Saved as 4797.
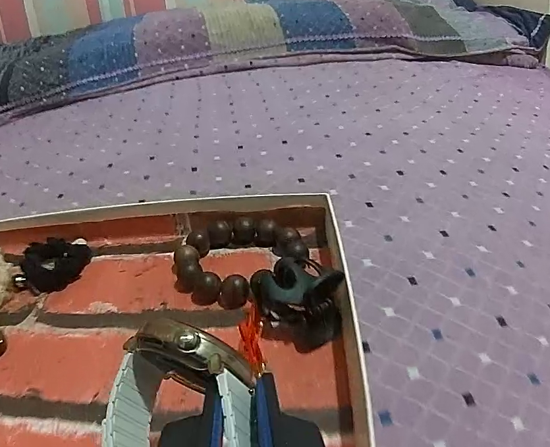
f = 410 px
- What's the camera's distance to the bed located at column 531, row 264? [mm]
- Approx. 291 mm
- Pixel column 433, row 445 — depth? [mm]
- Approx. 179 mm
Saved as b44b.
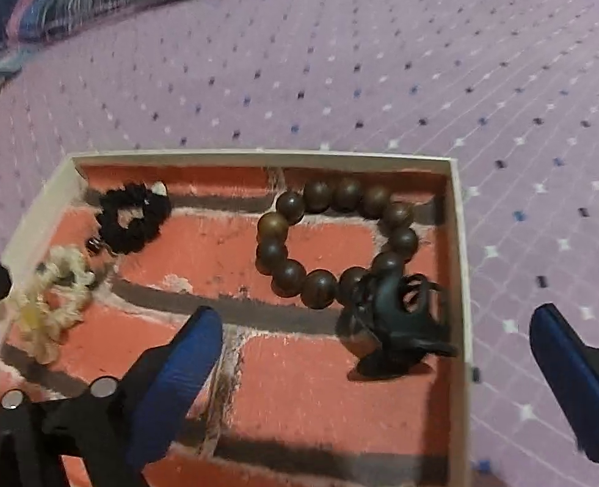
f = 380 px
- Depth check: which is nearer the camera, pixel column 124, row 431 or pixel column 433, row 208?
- Pixel column 124, row 431
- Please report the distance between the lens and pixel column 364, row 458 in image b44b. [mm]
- Approx. 159 mm
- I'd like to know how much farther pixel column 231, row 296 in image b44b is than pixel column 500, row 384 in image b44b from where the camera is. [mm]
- Approx. 61 mm
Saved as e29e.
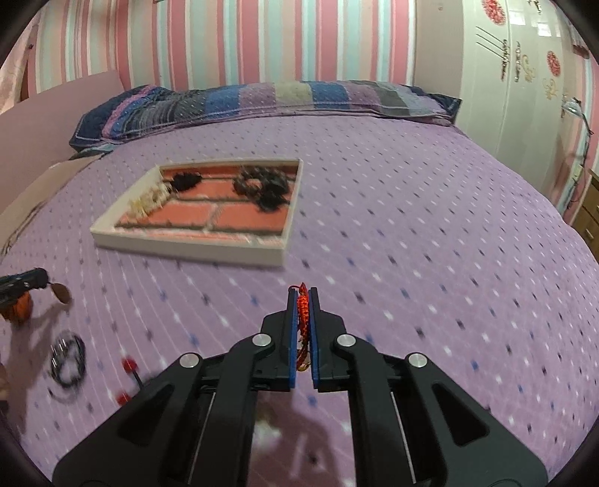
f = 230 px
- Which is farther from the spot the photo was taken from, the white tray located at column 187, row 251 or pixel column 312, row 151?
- Pixel column 312, row 151
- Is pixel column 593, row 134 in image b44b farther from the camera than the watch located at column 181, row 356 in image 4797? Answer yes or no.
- Yes
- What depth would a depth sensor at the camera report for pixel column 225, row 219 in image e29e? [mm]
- Approx. 327 mm
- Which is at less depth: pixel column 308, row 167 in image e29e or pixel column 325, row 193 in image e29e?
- Pixel column 325, row 193 in image e29e
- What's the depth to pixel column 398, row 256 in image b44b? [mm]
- Approx. 207 mm
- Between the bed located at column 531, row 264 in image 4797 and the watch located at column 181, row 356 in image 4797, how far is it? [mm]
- Approx. 300 mm
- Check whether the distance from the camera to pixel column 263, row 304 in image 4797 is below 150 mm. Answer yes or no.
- No
